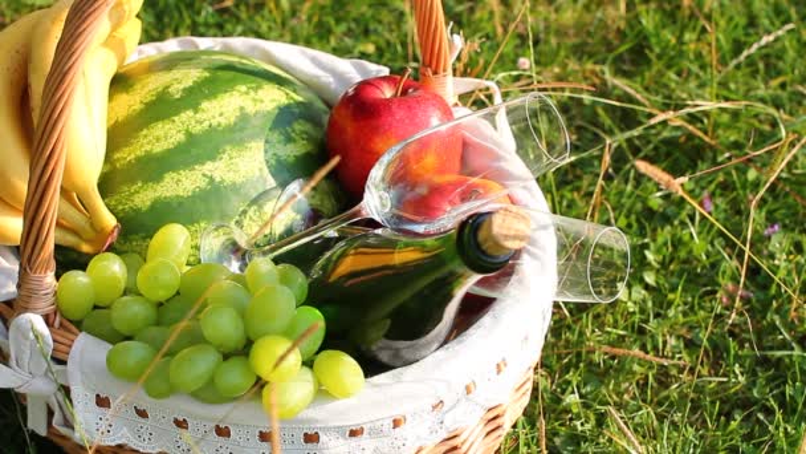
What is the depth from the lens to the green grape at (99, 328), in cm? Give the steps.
Edge pixels: (94, 309), (114, 344)
Actual size parallel to the image plane ~ 2.4 cm
Size in the image = sqrt((114 - 94)**2 + (344 - 309)**2) = 40 px
Focal length ~ 1860 px
Depth = focal length * actual size / size in the image = 1860 * 2.4 / 40 = 111.6 cm
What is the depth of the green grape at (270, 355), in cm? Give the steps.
Edge pixels: (248, 358), (301, 358)
Actual size parallel to the image plane ~ 2.9 cm
Size in the image = 301 - 248 = 53 px
Depth = focal length * actual size / size in the image = 1860 * 2.9 / 53 = 101.8 cm
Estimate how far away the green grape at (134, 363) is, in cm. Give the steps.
Edge pixels: (106, 356), (154, 356)
Actual size parallel to the image plane ~ 2.7 cm
Size in the image = 154 - 106 = 48 px
Depth = focal length * actual size / size in the image = 1860 * 2.7 / 48 = 104.6 cm
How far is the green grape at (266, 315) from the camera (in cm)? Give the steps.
Edge pixels: (269, 285), (269, 335)
Actual size parallel to the image plane ~ 2.8 cm
Size in the image = 335 - 285 = 50 px
Depth = focal length * actual size / size in the image = 1860 * 2.8 / 50 = 104.2 cm
